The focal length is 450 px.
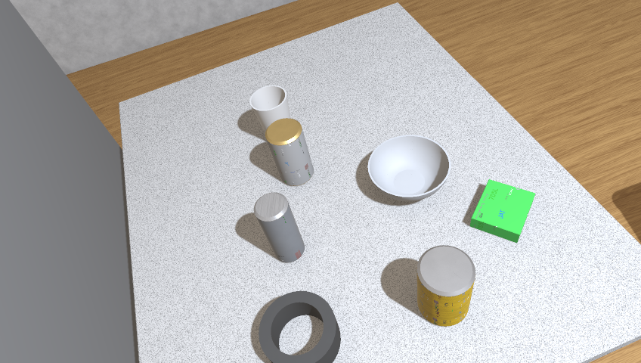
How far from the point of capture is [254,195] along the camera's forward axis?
0.860 m

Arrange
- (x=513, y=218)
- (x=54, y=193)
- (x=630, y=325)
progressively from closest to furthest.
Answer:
(x=630, y=325)
(x=513, y=218)
(x=54, y=193)

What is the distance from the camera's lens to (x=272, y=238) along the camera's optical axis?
0.693m

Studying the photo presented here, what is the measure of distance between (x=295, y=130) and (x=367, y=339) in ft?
1.181

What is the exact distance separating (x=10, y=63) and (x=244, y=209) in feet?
1.619

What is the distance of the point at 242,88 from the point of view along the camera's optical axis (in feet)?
3.528

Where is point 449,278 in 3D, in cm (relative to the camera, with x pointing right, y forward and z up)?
(16.5, 57.3, -12.4)

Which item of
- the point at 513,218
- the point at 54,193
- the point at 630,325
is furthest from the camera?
the point at 54,193

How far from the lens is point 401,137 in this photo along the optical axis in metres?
0.819

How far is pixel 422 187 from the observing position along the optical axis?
79.9cm

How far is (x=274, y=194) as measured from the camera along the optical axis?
678mm

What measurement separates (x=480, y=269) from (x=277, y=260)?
328 mm

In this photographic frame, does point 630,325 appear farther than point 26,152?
No

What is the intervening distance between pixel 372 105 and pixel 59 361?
2.341 ft

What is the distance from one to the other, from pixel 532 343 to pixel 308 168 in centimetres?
45.7

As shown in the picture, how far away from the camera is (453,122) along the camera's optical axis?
2.922 feet

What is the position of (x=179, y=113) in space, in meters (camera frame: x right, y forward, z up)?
(-0.334, 1.059, 0.162)

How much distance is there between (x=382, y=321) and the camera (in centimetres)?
66.5

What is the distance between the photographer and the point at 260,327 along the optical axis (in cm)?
64.1

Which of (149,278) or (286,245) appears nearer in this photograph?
(286,245)

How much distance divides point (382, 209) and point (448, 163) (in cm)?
13.9

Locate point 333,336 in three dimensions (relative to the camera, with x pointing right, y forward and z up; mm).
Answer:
(18, 615, -213)
